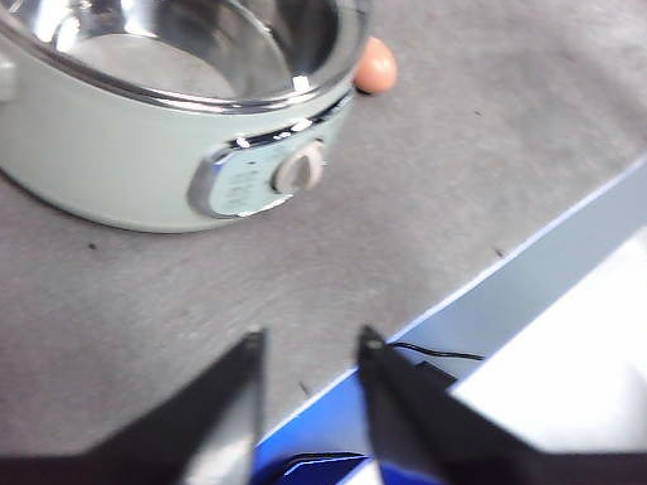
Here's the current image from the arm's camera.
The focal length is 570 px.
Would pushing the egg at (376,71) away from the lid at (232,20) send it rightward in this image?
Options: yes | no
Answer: yes
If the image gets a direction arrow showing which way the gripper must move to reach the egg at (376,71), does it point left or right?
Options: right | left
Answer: right
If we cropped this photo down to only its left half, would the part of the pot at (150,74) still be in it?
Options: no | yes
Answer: yes
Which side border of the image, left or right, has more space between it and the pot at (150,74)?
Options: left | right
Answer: right
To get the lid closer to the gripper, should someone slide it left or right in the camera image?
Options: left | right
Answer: right
